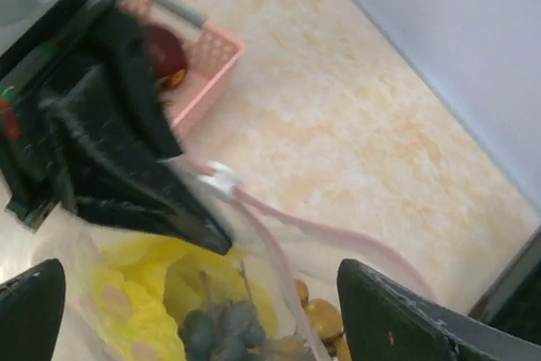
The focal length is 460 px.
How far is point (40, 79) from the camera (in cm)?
15.6
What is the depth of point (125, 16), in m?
0.173
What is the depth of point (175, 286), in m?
0.280
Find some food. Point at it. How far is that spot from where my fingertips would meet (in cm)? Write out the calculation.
Where the fingertips would meet: at (201, 268), depth ≈ 14.9 cm
Food: at (165, 45), depth ≈ 57.9 cm
Forward = object depth - fingertip depth = 57.9 - 14.9 = 43.0 cm
Right of the fingertips ≈ -5.7 cm
Down from the fingertips ≈ -22.0 cm
Total distance = √(forward² + right² + down²) = √(43.0² + (-5.7)² + (-22.0)²) = 48.6 cm
